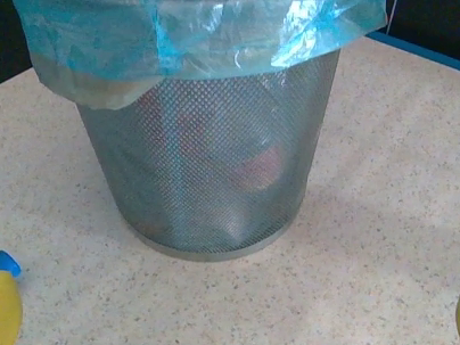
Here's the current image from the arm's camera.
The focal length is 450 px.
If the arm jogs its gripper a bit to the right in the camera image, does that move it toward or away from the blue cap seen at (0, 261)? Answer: away from
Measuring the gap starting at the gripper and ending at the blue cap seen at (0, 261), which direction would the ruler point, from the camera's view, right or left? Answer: left
